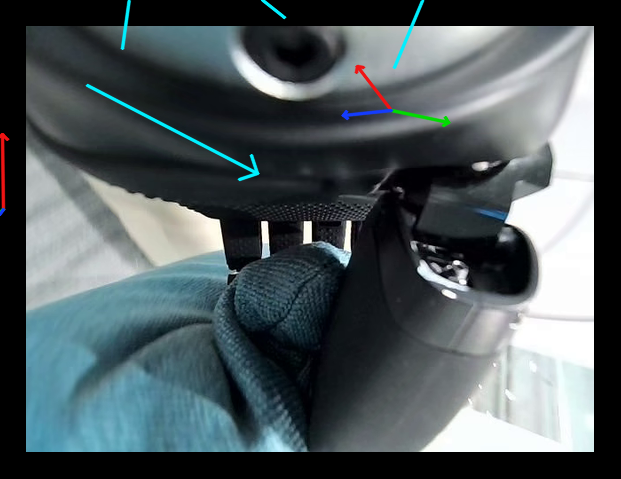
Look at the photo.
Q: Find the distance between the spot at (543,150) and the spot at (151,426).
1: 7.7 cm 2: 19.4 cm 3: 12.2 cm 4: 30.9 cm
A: 3
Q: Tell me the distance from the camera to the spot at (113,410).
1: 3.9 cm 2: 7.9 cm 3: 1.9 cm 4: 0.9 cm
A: 2
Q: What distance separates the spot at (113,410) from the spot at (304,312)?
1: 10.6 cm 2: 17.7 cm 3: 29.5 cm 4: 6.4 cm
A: 4
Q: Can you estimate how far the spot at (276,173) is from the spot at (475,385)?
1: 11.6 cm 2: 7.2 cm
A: 2
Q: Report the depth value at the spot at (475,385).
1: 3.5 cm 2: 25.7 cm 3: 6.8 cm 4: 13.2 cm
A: 3
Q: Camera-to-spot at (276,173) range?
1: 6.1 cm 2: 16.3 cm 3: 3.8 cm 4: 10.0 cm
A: 1
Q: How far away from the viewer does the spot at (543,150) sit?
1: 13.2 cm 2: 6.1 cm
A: 2
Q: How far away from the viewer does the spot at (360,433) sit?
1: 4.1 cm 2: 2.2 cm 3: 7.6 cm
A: 3
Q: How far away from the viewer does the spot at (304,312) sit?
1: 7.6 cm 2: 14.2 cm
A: 1
